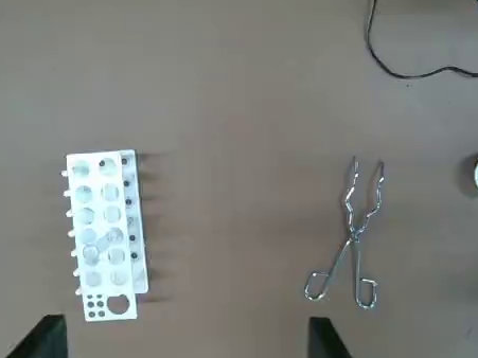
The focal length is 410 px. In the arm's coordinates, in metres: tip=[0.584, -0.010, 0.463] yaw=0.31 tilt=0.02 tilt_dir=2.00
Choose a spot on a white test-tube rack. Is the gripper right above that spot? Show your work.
White test-tube rack: pixel (106, 236)
Where the gripper would land: (213, 190)
Offset right in the image: about -0.137 m
Offset up in the image: about -0.050 m
Image right, in the arm's axes = (cos(yaw), sin(yaw)) = (cos(0.31), sin(0.31)) = (0.952, 0.305)
Image up, in the arm's axes = (-sin(yaw), cos(yaw)) = (-0.305, 0.952)
Move = offset right * image right + offset up * image up = -0.137 * (0.952, 0.305) + (-0.050) * (-0.305, 0.952) = (-0.115, -0.089) m
New position = tip + move = (0.584, -0.010) + (-0.115, -0.089) = (0.469, -0.099) m
Distance to move = sqrt((-0.115)^2 + (-0.089)^2) = 0.145 m
Lined up (within 0.02 m)? 0.145 >= 0.02, so no
